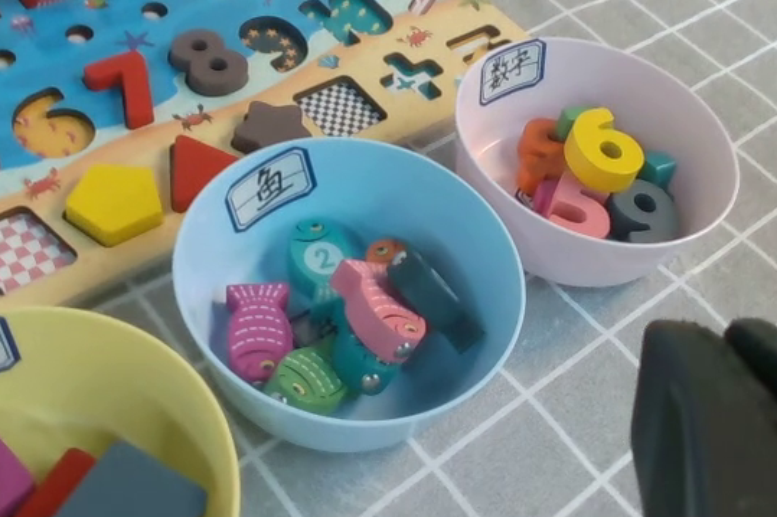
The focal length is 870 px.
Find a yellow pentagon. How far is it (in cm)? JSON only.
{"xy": [114, 206], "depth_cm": 33.4}
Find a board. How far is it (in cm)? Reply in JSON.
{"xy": [353, 28], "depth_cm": 44.2}
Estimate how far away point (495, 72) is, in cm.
38.7
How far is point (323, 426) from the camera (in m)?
0.261
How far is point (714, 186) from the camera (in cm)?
36.6
